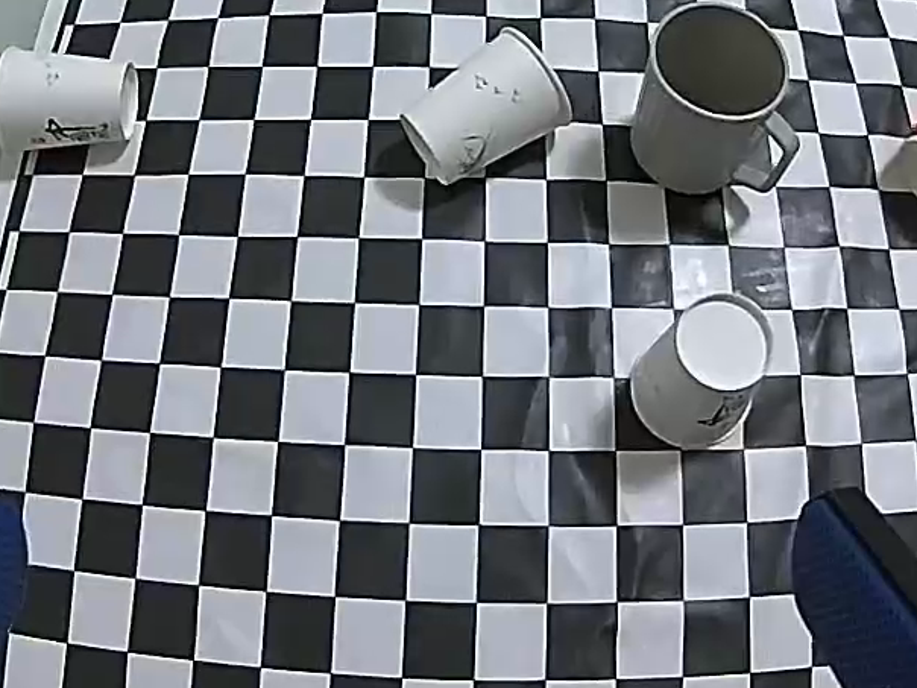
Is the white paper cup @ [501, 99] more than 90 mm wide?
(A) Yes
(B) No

B

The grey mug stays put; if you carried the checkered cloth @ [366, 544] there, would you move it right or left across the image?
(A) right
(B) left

A

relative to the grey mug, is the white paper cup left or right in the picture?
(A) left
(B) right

A

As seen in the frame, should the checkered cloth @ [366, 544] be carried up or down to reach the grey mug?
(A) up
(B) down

A

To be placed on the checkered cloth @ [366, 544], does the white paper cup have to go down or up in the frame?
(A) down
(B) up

A

